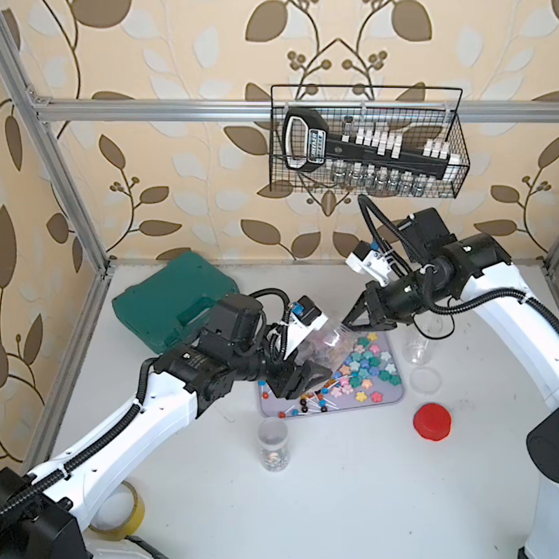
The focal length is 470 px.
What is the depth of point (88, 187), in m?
1.093
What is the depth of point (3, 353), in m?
0.882
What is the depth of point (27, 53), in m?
0.875
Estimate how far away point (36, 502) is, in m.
0.443
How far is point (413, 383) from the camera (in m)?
1.004
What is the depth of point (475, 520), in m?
0.833
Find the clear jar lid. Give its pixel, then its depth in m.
(426, 380), 1.012 m
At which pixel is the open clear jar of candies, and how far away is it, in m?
(273, 435), 0.846 m
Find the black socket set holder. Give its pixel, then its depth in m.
(377, 159), 0.849 m
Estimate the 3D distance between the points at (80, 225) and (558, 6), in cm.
106.5
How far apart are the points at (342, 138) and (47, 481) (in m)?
0.698
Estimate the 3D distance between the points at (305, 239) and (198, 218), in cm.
26.9
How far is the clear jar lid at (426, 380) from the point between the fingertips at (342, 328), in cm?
32.3
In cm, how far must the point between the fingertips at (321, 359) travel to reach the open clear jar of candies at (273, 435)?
17.7
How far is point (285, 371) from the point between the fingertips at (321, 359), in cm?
10.5
